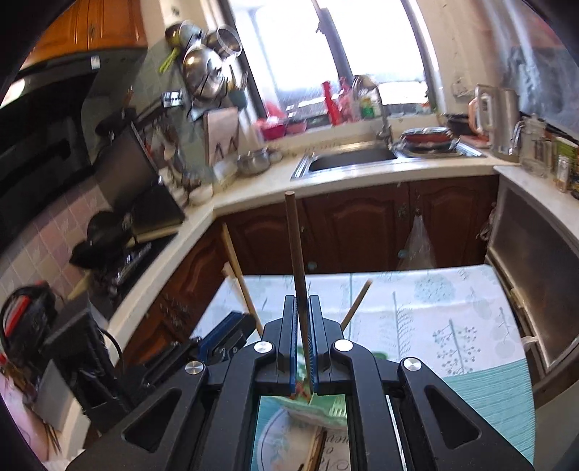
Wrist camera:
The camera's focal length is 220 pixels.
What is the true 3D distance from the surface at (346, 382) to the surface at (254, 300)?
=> Close to 45.8cm.
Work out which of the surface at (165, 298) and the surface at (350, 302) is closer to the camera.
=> The surface at (350, 302) is the nearer one.
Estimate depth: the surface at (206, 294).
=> Depth: 74.2cm.
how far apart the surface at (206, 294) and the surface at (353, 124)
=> I get 109.9cm.
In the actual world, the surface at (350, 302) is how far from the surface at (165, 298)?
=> Close to 51.2cm.
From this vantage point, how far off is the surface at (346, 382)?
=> Depth: 6.6cm.
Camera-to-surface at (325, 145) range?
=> Somewhere near 114.3cm.
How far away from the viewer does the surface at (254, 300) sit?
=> Around 50.1cm.
